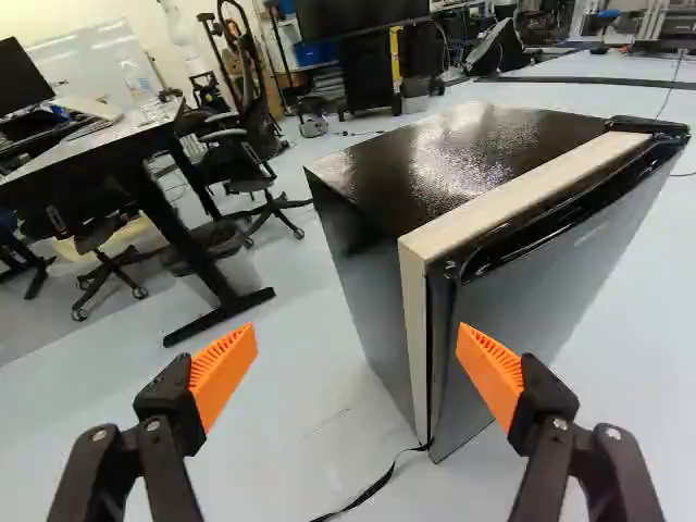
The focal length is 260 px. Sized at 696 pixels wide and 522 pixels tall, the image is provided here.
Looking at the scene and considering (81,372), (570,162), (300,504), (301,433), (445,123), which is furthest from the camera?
(81,372)

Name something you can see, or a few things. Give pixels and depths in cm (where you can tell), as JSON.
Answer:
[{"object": "floor", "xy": [294, 392], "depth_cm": 100.1}, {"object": "fridge", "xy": [375, 299]}]

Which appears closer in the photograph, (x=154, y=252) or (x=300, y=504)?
(x=300, y=504)

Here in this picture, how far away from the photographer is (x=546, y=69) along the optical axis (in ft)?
13.478

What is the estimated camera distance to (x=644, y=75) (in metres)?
3.147

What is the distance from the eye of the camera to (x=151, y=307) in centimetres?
152.9

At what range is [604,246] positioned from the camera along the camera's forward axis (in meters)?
0.394

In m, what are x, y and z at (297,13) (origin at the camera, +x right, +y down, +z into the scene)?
(-0.690, -2.895, 2.837)

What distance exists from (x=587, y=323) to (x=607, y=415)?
1.148ft

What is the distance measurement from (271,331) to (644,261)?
1.758 metres

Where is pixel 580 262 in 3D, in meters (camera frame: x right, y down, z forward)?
(0.326, -0.014, 0.380)

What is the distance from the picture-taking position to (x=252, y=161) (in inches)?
54.92

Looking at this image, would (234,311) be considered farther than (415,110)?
No

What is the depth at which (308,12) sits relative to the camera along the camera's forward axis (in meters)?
2.799

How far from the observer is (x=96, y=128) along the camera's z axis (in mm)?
906

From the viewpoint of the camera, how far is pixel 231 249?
119.1 cm

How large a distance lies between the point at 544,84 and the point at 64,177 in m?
5.050

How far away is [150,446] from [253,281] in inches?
54.72
